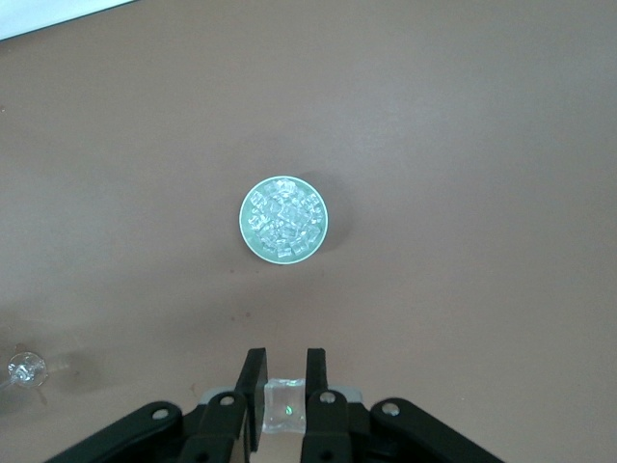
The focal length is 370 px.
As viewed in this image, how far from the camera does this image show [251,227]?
0.581 m

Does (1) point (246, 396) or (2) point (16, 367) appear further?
(2) point (16, 367)

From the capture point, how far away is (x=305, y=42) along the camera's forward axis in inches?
22.82

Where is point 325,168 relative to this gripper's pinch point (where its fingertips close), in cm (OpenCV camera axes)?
(3.4, -16.4, 44.0)

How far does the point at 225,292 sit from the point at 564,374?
59.9 cm

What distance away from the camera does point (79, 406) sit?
0.676m

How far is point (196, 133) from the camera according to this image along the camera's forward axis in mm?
604

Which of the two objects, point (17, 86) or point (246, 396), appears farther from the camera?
point (17, 86)

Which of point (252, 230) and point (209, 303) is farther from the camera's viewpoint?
point (209, 303)

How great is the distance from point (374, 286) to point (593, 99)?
17.64 inches

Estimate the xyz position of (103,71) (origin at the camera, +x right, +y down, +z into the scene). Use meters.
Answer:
(-0.335, -0.260, 0.597)

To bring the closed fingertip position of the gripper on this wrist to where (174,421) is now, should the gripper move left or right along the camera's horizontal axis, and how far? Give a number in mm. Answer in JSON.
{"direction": "left", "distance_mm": 29}

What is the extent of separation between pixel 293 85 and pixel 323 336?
417mm

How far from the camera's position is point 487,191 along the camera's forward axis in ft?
1.962

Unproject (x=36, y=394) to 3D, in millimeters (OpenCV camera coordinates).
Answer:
(-502, 294, 676)

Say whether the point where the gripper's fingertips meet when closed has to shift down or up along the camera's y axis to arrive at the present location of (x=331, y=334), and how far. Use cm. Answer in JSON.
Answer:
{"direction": "down", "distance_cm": 11.4}

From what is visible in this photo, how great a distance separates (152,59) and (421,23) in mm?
426

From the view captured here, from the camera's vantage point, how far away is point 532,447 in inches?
25.77

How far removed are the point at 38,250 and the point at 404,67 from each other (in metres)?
0.685

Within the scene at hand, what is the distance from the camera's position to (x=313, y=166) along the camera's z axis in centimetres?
60.4

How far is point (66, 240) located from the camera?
636 millimetres

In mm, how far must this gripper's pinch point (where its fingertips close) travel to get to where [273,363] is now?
518

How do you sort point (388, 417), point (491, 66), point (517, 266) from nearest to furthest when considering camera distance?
point (388, 417) < point (491, 66) < point (517, 266)

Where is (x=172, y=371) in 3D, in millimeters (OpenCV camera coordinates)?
(-247, 247, 660)

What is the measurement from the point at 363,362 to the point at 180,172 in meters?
0.447

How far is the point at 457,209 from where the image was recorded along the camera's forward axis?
23.77 inches

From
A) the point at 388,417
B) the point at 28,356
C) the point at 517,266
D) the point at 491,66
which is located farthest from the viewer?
the point at 28,356
